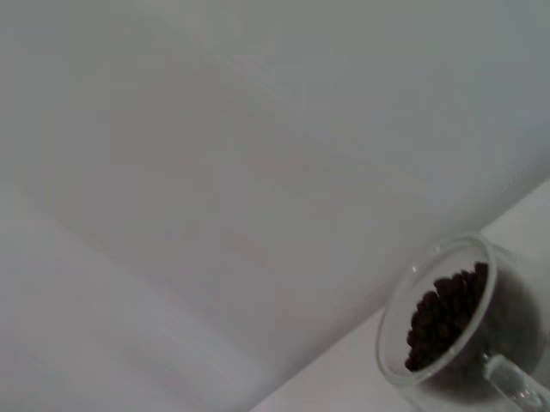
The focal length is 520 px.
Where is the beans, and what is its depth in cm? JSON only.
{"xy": [447, 313], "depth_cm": 27.0}
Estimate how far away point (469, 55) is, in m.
0.357
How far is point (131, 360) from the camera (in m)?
0.633
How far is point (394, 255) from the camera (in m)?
0.470
